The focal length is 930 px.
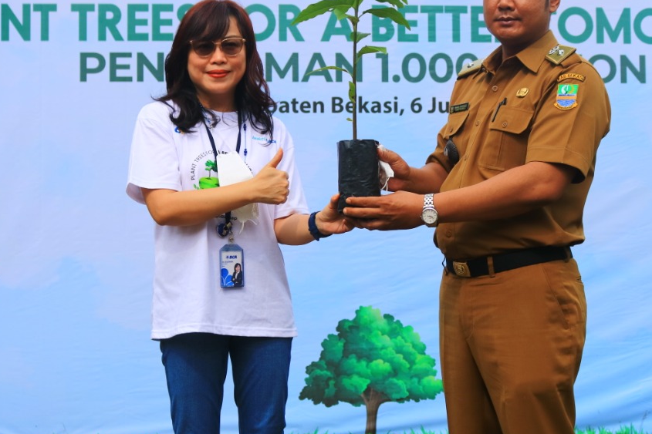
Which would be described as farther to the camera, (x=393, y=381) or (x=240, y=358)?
(x=393, y=381)

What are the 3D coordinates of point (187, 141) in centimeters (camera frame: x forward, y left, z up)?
(221, 33, 18)

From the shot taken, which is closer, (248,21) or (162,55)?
(248,21)

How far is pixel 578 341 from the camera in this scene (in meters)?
2.11

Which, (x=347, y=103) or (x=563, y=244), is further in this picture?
(x=347, y=103)

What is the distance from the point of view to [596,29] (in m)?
3.99

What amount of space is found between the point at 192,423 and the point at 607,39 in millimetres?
2714

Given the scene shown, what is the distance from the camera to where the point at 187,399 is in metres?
2.14

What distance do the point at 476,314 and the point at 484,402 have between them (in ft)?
0.76

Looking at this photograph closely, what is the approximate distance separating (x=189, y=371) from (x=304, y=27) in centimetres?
218

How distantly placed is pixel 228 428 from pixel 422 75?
1.71 meters

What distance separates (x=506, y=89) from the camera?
2.20 metres

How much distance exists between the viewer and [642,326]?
3954mm

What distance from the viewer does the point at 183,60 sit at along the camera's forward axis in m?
2.27

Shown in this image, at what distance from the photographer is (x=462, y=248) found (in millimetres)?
2168

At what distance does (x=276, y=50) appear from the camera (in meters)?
3.96

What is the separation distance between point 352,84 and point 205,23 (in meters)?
0.38

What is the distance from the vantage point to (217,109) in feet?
7.54

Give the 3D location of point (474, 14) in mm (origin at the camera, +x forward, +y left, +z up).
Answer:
(3993, -648, 883)

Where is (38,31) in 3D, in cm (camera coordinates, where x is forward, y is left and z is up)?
(391, 121, 78)

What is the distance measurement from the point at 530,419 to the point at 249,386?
2.12 feet
